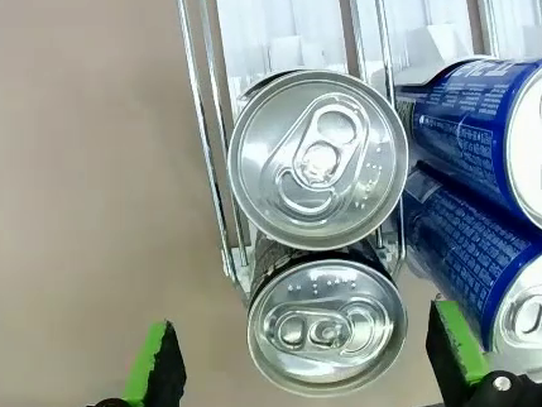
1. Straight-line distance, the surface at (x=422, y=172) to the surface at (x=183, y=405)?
0.23 metres
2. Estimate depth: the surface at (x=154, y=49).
0.24 metres
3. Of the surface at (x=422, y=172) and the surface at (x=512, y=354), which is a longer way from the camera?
the surface at (x=422, y=172)
